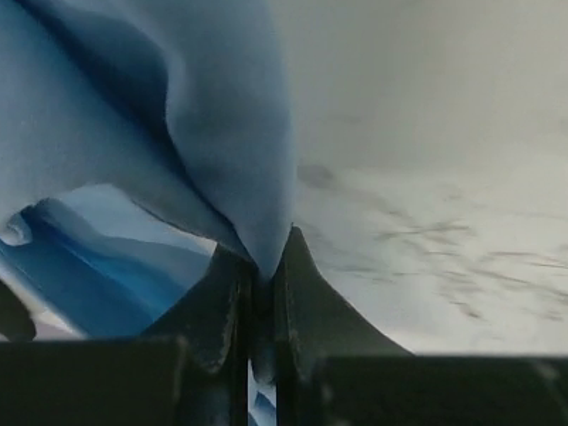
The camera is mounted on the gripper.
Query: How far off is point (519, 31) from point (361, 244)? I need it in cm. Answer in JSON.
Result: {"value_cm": 10.2}
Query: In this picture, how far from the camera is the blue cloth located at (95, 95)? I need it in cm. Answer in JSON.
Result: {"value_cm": 11.8}
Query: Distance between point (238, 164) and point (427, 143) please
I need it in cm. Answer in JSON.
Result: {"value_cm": 4.3}
